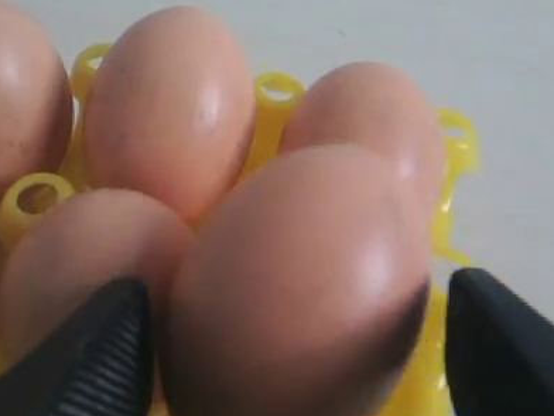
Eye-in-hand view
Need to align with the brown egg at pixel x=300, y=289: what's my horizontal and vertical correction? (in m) right by 0.000 / up by 0.016
